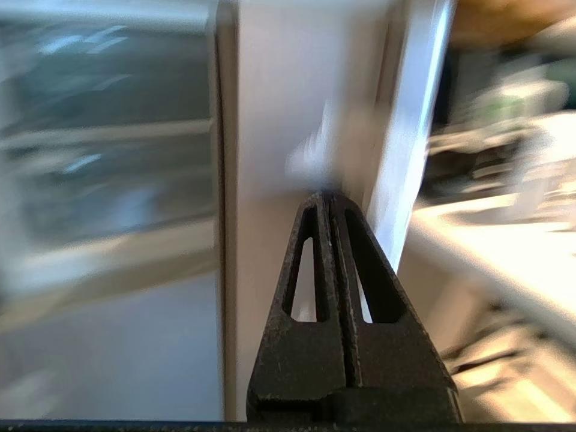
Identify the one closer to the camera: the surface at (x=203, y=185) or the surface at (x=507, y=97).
the surface at (x=203, y=185)
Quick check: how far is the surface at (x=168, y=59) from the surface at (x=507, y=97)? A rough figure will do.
38 inches
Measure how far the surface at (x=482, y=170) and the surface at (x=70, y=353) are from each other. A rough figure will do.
32 inches
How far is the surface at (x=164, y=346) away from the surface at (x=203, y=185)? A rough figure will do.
11 inches
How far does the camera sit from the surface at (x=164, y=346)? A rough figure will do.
25 inches
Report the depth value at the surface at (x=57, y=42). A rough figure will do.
18 inches
